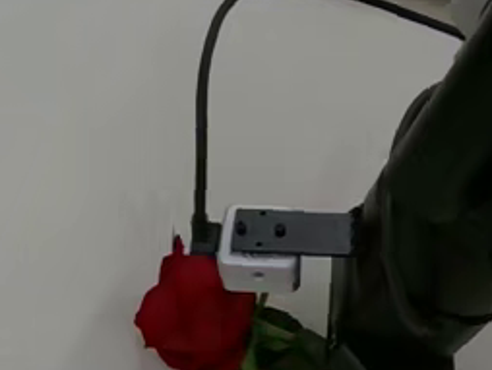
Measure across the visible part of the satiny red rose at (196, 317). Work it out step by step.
Actual size ≈ 6.4 cm
Edge pixels: (157, 284), (243, 356)
Size in the image = √((243 - 157)² + (356 - 284)²) = 112 px
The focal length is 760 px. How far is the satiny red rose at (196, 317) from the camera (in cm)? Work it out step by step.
Distance = focal length × actual size / size in the image = 760 × 6.4 / 112 = 43.4 cm
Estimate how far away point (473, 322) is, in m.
0.35
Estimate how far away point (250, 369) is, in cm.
43.8
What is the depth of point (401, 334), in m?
0.37
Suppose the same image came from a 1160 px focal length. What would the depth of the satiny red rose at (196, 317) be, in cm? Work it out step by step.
Distance = focal length × actual size / size in the image = 1160 × 6.4 / 112 = 66.3 cm
